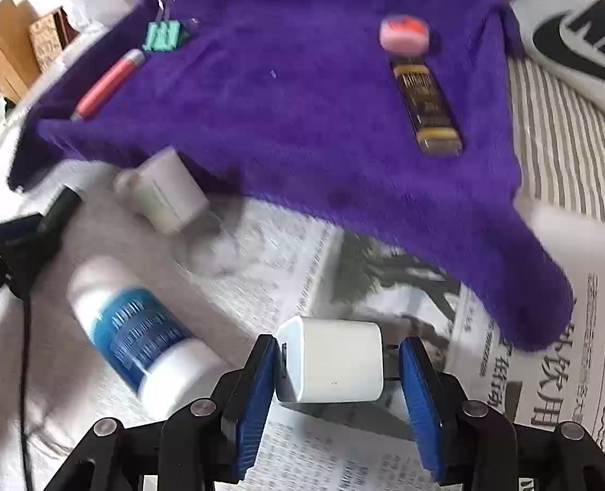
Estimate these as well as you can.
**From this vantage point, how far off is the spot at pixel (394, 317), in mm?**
131 millimetres

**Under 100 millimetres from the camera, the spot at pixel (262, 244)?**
no

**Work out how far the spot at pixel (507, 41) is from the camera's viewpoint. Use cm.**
18.3 centimetres

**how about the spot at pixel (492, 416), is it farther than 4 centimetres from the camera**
yes

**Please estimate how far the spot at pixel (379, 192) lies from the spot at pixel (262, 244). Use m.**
0.061 metres

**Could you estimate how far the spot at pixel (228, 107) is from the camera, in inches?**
7.5 inches

